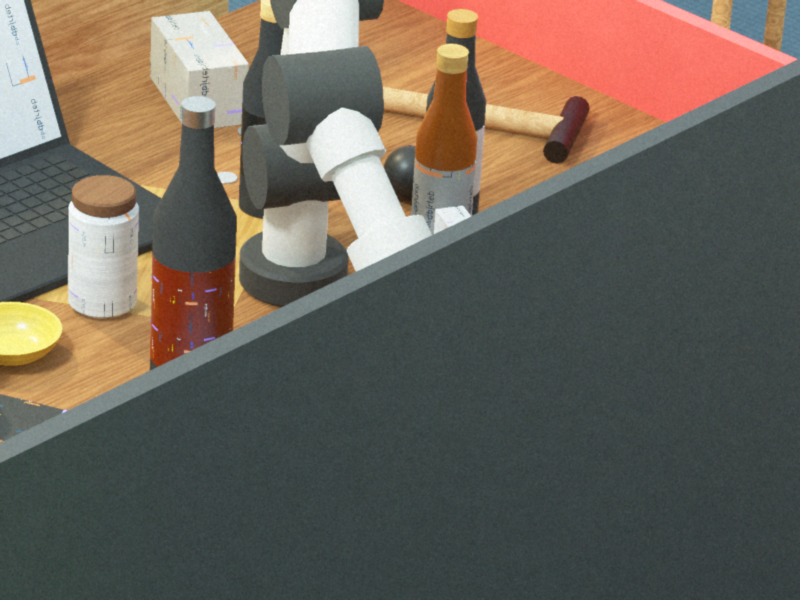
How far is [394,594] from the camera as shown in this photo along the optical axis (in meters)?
2.997

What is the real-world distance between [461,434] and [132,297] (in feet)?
1.767

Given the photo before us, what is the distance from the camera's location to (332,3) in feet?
10.491

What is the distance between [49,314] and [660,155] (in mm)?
652

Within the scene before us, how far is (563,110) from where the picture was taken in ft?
12.419

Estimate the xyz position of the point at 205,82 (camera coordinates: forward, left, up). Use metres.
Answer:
(3.721, 0.204, 0.228)

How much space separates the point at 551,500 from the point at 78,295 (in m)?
0.546

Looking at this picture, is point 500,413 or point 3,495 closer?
point 3,495

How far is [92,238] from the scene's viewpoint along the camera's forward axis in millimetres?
3352

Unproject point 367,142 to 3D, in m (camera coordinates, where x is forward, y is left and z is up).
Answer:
(3.124, 0.029, 0.139)

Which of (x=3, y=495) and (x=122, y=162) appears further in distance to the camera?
(x=122, y=162)

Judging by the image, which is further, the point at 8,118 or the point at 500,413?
the point at 8,118

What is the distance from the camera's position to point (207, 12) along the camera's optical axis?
12.562 feet

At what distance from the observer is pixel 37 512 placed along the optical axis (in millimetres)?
2600

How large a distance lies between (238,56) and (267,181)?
1.325 ft

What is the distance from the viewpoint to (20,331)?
132.39 inches

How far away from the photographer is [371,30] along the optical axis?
3978 millimetres
